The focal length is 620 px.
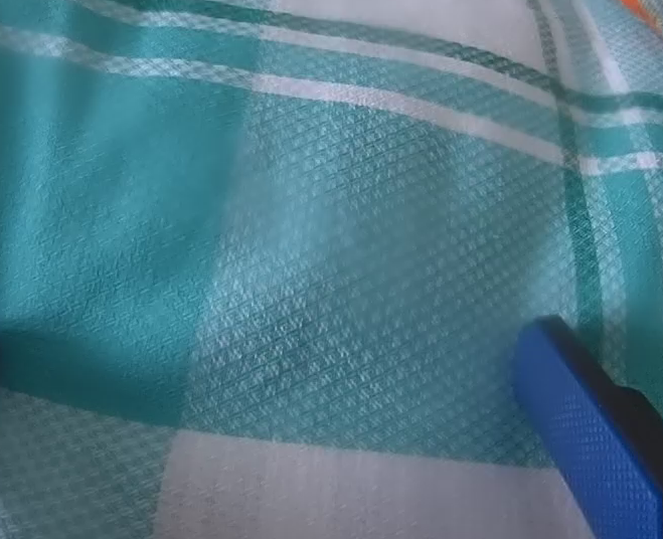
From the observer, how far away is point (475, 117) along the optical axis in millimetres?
122

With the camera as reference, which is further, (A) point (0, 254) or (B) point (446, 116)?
(B) point (446, 116)

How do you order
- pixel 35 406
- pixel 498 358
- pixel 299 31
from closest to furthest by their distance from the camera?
pixel 35 406 → pixel 498 358 → pixel 299 31

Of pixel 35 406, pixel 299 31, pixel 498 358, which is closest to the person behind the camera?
pixel 35 406

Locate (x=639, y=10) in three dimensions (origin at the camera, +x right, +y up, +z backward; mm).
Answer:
(94, 70, -155)

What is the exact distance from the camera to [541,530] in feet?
0.285

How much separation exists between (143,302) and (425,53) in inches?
3.17

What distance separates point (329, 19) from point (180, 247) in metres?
0.064

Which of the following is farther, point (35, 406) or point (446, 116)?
point (446, 116)

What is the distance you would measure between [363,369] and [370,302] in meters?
0.011

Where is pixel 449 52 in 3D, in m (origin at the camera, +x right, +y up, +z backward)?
(0.027, 0.047, -0.131)

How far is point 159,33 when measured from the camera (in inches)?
4.58

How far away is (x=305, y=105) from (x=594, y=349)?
0.070 meters

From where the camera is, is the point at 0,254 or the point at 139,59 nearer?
the point at 0,254

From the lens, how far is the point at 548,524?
88 millimetres

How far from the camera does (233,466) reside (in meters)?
0.084

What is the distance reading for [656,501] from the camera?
0.209 ft

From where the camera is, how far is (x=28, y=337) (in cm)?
8.6

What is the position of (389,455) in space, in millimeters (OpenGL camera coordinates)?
(9, -27, -88)

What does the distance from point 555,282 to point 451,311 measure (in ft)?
0.073

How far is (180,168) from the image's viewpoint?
4.08 inches

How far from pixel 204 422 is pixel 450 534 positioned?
39 mm

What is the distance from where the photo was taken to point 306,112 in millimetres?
114
